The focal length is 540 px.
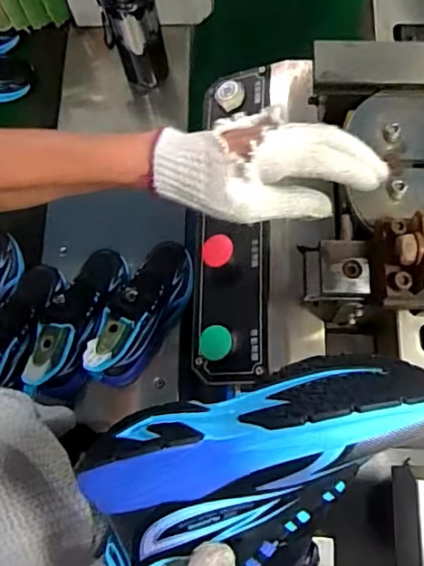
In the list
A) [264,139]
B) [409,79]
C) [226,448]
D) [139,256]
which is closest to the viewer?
[226,448]

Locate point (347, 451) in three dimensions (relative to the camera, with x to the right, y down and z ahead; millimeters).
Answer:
(77, 96, 308)

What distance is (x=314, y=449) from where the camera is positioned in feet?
0.997

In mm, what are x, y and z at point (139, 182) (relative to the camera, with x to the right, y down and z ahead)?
(-59, -81, 436)

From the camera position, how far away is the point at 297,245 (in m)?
0.625

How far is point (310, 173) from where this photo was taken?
1.312ft

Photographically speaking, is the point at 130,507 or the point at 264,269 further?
the point at 264,269

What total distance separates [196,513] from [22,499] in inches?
8.30

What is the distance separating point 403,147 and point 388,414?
34.0cm

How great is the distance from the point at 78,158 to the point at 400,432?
315mm

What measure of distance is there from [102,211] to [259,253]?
0.413 meters

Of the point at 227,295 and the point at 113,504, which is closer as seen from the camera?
the point at 113,504

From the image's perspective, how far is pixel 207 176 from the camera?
41.5 cm

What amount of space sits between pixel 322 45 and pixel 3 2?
0.707 meters

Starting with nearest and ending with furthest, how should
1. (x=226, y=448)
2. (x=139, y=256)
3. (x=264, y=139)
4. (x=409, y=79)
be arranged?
1. (x=226, y=448)
2. (x=264, y=139)
3. (x=409, y=79)
4. (x=139, y=256)

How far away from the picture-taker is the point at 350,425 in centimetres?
29.7

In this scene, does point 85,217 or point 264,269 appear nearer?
point 264,269

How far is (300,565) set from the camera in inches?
13.81

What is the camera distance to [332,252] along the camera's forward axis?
508mm

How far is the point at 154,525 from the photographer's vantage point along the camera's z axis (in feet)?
1.097

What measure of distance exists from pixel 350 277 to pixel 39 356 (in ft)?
1.486

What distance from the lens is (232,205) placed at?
417 millimetres

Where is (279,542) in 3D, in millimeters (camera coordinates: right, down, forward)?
(42, 162, 339)
